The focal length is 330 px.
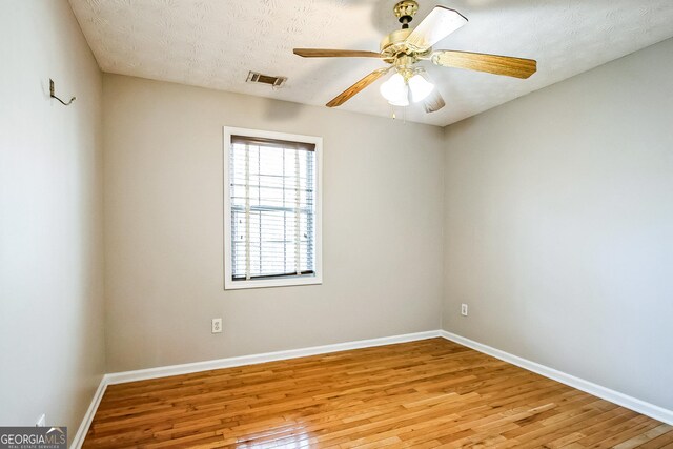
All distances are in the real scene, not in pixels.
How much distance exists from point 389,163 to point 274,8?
2.21m

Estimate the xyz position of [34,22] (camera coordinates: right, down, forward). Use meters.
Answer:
(-1.27, -0.85, 1.41)

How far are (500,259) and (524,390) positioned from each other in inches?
49.0

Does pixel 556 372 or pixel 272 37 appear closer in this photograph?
pixel 272 37

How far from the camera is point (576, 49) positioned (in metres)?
2.37

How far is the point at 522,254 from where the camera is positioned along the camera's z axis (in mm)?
3215

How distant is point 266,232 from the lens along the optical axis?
3.32 meters

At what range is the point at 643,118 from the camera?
7.78 ft

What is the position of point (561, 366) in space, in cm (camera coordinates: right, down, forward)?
(192, 122, 287)

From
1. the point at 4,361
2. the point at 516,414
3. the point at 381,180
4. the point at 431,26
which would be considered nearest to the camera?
the point at 4,361

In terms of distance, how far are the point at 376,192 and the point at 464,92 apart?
1329 mm

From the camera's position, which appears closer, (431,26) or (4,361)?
(4,361)

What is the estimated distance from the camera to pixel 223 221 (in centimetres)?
311

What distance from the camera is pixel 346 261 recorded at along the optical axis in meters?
3.64

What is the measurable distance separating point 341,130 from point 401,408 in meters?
2.65

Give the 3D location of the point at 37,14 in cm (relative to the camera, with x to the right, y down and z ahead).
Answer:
(-129, -90, 144)

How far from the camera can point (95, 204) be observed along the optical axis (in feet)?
8.14

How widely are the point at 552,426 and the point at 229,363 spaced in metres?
2.58

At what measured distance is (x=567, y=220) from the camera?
2840 mm

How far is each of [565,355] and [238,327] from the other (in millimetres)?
2888

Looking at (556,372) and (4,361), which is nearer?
(4,361)

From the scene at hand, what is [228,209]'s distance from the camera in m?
3.12

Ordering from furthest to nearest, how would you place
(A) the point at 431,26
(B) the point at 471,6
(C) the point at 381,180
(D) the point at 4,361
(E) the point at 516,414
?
(C) the point at 381,180
(E) the point at 516,414
(B) the point at 471,6
(A) the point at 431,26
(D) the point at 4,361
